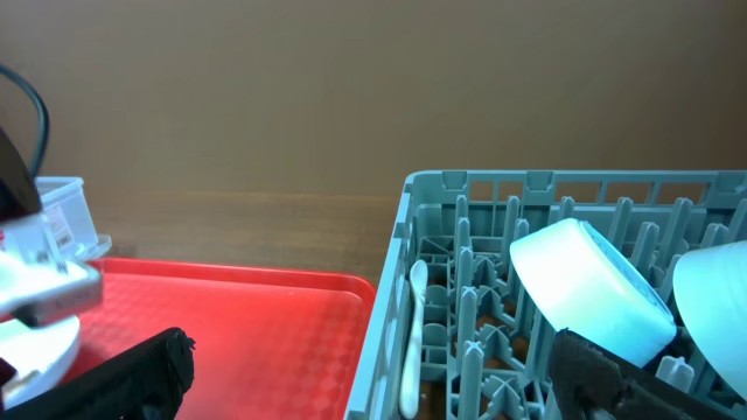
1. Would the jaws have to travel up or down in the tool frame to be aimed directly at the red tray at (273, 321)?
The gripper should go down.
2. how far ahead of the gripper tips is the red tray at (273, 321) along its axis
Around 23.0 cm to go.
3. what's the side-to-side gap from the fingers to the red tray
Estimate: 10.0 cm to the left.
